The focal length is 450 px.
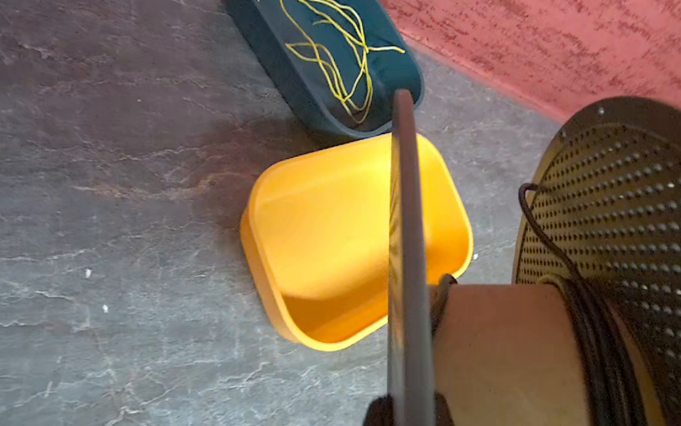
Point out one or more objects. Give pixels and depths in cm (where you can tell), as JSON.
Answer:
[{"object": "black cord", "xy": [604, 357]}, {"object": "yellow tray", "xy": [323, 239], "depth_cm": 49.2}]

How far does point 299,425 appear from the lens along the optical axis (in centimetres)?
43.9

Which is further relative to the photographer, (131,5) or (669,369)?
(131,5)

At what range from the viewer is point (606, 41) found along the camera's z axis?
2.054ft

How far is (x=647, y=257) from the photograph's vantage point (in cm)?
10.8

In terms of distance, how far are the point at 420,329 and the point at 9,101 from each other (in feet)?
1.435

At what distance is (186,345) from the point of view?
413 mm

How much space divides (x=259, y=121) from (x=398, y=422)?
17.82 inches

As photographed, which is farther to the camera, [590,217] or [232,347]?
[232,347]

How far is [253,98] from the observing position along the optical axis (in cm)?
50.1

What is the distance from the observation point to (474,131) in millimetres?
667

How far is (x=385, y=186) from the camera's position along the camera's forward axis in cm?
54.8

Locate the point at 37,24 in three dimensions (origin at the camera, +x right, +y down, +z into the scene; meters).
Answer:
(-0.258, -0.156, 0.423)

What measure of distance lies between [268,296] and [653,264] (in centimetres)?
33.1

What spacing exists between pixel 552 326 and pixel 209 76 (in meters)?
0.444

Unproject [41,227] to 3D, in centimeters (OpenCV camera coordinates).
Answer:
(-22.4, 0.7, 38.8)

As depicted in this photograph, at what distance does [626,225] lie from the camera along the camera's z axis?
0.379ft

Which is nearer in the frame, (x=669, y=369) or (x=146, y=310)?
(x=669, y=369)
